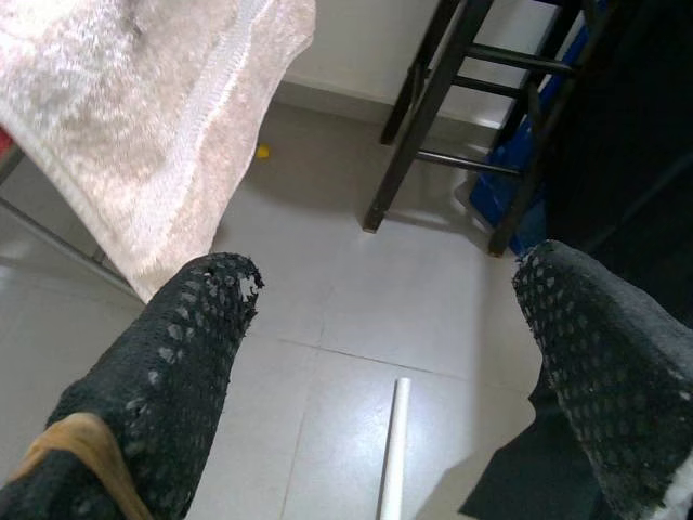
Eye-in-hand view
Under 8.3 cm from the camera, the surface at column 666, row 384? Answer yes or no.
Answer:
yes
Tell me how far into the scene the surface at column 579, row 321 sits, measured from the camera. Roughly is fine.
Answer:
Close to 8 cm.
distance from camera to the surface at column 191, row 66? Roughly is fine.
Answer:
About 27 cm.
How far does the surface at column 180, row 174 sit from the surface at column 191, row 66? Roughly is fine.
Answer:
The distance is about 7 cm.
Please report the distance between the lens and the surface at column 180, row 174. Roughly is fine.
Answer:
28 cm or so.
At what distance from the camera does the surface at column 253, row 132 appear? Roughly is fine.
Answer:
The surface at column 253, row 132 sits about 41 cm away.
